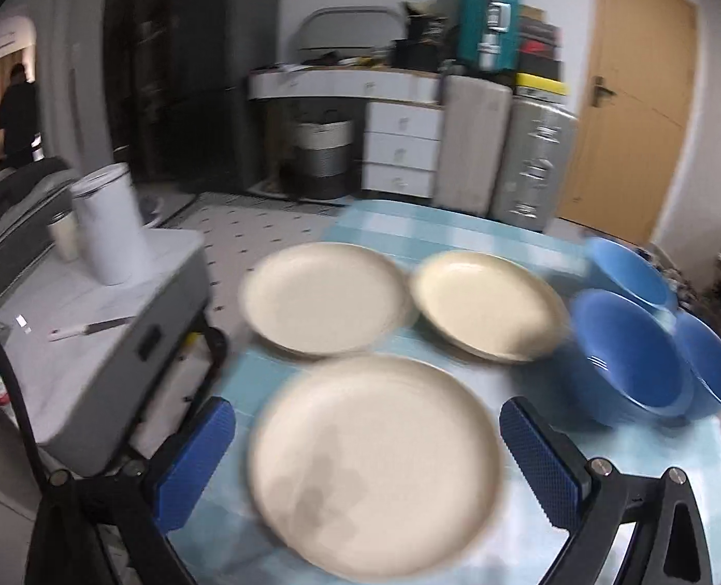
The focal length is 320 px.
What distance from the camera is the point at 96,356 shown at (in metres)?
0.374

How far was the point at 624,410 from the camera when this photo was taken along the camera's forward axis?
0.186 m

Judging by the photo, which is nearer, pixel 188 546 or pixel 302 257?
pixel 188 546

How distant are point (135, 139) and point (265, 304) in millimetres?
2250

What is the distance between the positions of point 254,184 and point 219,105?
0.555 m

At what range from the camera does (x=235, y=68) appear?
49.60 inches

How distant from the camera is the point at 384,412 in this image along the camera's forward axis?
0.841ft

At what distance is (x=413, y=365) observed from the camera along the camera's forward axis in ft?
0.881

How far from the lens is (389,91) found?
1263 mm

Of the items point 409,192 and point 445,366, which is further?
point 409,192

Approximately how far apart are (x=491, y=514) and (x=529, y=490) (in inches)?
2.28

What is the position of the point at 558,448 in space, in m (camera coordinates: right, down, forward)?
(0.055, 0.043, 0.068)

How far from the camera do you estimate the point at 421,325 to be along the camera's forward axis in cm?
35.6

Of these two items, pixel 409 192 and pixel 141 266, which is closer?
pixel 141 266

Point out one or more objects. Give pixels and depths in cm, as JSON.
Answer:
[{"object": "grey side cabinet", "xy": [110, 384], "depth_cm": 38.5}, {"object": "blue checked tablecloth", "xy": [474, 232], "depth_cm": 54.7}, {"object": "white canister", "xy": [109, 221], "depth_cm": 44.1}]

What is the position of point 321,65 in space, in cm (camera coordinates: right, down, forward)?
(-19.6, -111.2, 125.7)

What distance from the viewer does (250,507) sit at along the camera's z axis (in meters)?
0.190

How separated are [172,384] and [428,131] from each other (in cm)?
144.5
